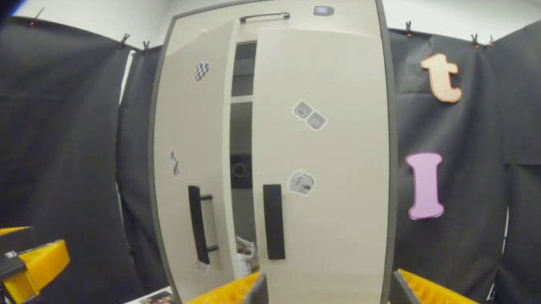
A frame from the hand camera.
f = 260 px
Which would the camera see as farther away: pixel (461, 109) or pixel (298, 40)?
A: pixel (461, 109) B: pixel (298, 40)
A: pixel (461, 109)
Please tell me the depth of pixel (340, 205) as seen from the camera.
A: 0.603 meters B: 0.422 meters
B: 0.422 meters
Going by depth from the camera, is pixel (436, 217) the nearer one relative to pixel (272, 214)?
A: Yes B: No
B: No
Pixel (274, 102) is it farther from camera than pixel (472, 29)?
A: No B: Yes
A: No
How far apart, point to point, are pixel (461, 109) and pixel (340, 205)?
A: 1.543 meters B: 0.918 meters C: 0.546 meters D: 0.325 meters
B: 0.918 meters
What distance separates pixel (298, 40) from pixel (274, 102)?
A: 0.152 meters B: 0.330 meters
A: 0.152 meters
